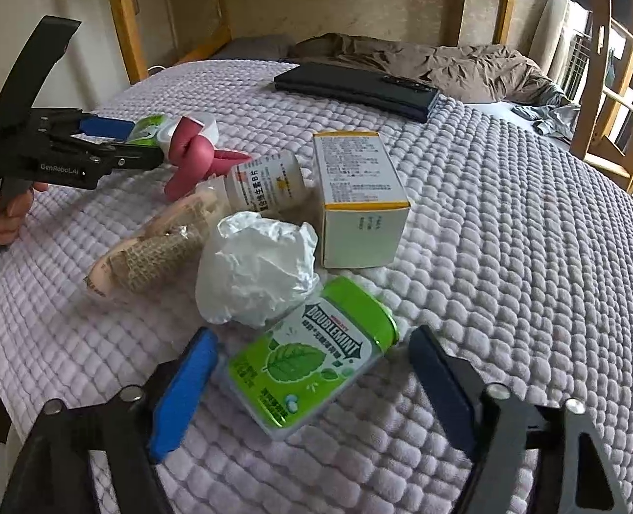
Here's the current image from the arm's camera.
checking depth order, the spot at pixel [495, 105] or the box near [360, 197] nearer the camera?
box near [360, 197]
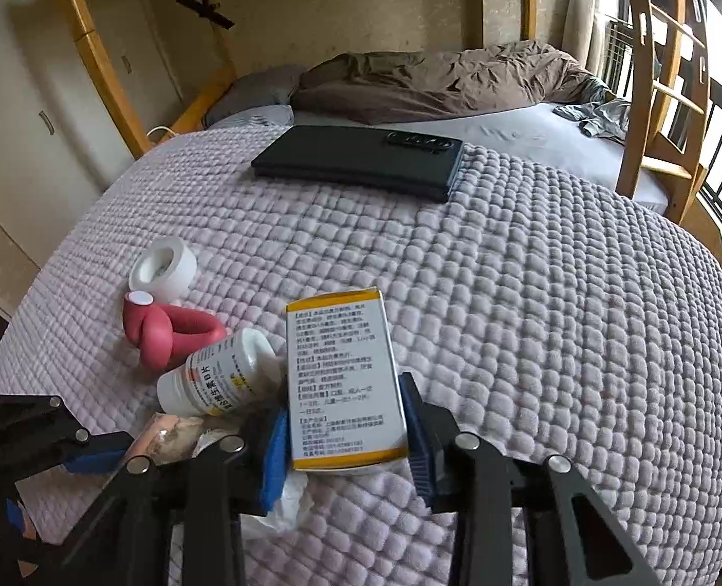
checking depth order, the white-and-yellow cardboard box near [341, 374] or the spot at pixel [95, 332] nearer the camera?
white-and-yellow cardboard box near [341, 374]
